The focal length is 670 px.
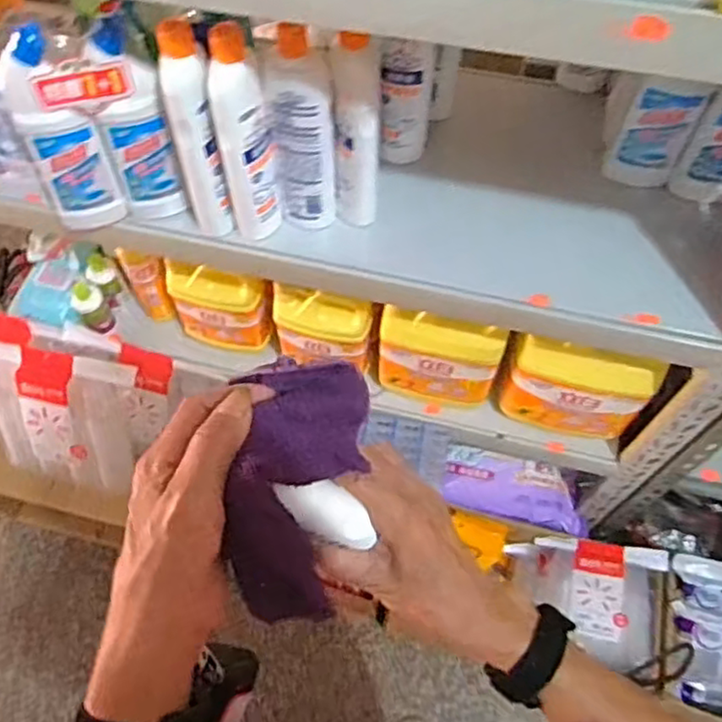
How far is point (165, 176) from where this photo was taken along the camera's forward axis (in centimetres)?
79.7

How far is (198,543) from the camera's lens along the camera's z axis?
345 mm

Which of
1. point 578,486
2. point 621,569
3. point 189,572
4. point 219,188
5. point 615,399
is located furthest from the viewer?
point 578,486

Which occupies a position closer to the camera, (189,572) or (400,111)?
(189,572)

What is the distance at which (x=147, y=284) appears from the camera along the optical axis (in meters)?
1.09

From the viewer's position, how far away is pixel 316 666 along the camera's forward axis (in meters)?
1.40

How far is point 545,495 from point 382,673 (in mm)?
517

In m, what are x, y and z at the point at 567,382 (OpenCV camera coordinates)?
(0.290, 0.030, 0.962)

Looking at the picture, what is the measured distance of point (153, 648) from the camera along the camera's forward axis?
0.33 meters

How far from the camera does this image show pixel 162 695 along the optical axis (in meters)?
0.34

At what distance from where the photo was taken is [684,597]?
1203 mm

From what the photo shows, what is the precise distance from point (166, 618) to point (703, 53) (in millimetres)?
499

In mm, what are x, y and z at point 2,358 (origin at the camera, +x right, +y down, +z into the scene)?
(-624, -4, 1143)

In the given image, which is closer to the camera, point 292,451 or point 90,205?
point 292,451

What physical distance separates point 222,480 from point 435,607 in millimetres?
172

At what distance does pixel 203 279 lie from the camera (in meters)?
1.00

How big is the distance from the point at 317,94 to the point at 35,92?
287 mm

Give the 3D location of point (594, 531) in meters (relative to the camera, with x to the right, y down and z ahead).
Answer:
(0.444, 0.327, 1.305)

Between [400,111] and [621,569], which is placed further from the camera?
[621,569]

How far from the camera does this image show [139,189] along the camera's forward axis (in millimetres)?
813

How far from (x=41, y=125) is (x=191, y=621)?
0.57m

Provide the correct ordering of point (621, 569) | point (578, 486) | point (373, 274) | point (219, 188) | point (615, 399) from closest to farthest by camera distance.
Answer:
point (219, 188), point (373, 274), point (615, 399), point (621, 569), point (578, 486)

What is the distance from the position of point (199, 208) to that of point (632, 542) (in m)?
1.01
